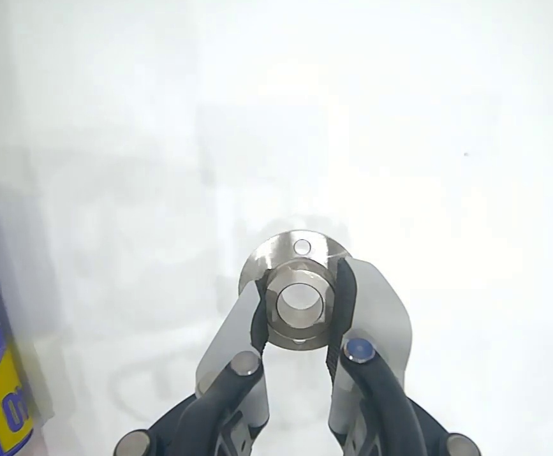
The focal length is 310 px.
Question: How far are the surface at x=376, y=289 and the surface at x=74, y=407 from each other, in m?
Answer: About 0.219 meters, straight-line.

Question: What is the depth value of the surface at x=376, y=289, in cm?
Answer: The surface at x=376, y=289 sits about 10.2 centimeters away.

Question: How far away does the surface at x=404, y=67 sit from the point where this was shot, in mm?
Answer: Around 166 millimeters.

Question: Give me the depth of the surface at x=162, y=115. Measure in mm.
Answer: Approximately 182 millimeters.

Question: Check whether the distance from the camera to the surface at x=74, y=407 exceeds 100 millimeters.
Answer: yep

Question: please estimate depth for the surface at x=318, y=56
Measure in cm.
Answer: 17.0 centimeters from the camera.

